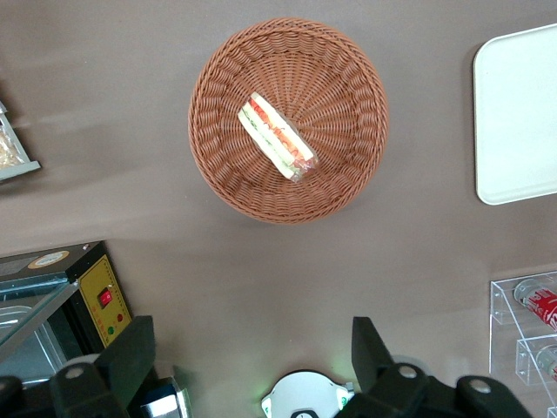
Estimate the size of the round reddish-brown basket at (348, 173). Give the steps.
Real span ≈ 29.2 cm
Edges: (216, 193), (360, 49)
Span in pixels = √((360 − 216)² + (193 − 49)²) = 204 px
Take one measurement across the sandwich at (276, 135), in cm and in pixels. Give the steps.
Real span ≈ 5.2 cm
Edges: (261, 149), (290, 124)
Span in pixels = √((290 − 261)² + (149 − 124)²) = 38 px
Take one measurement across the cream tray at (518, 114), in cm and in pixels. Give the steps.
Real span ≈ 26.7 cm
Edges: (514, 33), (514, 201)
Span in pixels = 201 − 33 = 168 px
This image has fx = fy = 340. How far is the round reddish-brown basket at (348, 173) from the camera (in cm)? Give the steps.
Distance = focal length × real span / span in pixels = 340 × 29.2 / 204 = 48.7 cm
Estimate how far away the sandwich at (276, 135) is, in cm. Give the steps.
Distance = focal length × real span / span in pixels = 340 × 5.2 / 38 = 46.5 cm
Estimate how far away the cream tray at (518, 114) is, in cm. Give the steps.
Distance = focal length × real span / span in pixels = 340 × 26.7 / 168 = 54.0 cm
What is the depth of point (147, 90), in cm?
52.8
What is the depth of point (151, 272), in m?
0.636
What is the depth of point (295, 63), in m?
0.503
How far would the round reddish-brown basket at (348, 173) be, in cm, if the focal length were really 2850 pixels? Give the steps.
Distance = focal length × real span / span in pixels = 2850 × 29.2 / 204 = 407.9 cm
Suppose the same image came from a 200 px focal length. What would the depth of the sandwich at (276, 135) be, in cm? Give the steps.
Distance = focal length × real span / span in pixels = 200 × 5.2 / 38 = 27.4 cm
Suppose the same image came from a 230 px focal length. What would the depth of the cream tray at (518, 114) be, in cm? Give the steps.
Distance = focal length × real span / span in pixels = 230 × 26.7 / 168 = 36.6 cm
